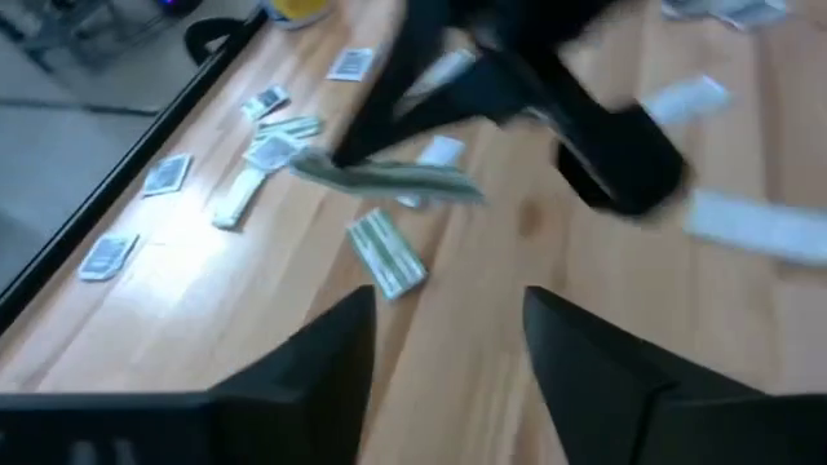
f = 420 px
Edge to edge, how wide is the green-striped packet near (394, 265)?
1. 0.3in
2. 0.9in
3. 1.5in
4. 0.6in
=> 3
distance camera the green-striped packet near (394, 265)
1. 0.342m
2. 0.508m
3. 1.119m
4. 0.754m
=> 1
